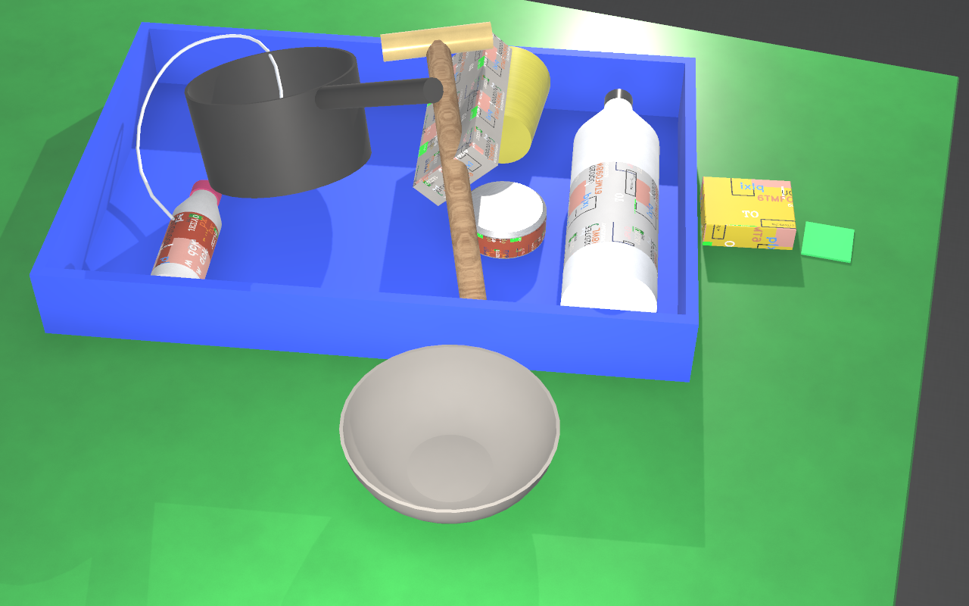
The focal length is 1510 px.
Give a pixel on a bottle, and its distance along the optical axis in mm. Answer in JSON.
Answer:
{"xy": [191, 235], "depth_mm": 1437}

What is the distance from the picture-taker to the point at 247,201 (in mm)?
1545

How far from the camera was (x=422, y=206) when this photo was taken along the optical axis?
154.3 centimetres

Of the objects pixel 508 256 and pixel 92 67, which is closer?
pixel 508 256

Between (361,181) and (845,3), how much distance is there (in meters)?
2.07

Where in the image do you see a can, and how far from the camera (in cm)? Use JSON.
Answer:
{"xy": [508, 219], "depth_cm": 147.8}

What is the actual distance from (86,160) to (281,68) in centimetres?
22.2

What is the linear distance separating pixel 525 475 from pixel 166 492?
304mm

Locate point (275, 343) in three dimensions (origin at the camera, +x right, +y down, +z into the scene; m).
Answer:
(-0.192, 0.037, 1.394)

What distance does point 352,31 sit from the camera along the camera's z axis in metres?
1.77

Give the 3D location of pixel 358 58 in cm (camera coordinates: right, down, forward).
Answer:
(-13.7, -26.4, 163.8)

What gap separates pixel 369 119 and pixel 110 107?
0.28m

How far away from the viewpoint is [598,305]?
1.38 metres

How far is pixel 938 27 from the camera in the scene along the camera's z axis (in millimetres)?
3278

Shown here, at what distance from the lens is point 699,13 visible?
10.844 feet

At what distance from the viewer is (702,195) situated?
1539 mm

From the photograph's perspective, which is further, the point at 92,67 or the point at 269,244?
the point at 92,67

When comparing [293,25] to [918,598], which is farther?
[918,598]

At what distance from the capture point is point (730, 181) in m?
1.54
